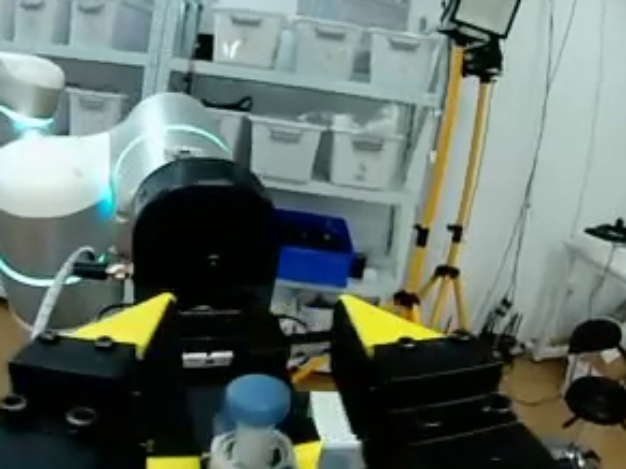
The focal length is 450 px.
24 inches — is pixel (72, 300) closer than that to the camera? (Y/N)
Y.
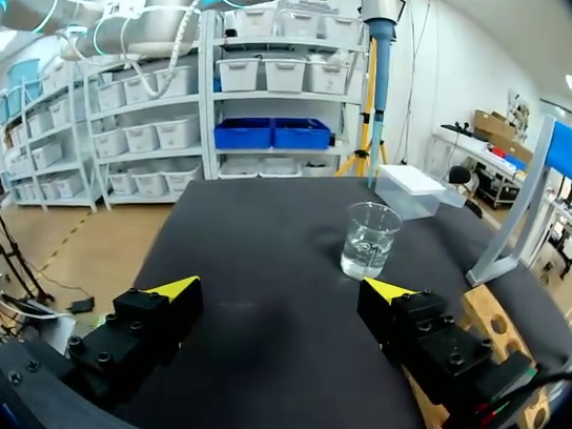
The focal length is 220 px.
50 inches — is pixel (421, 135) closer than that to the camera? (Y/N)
N.
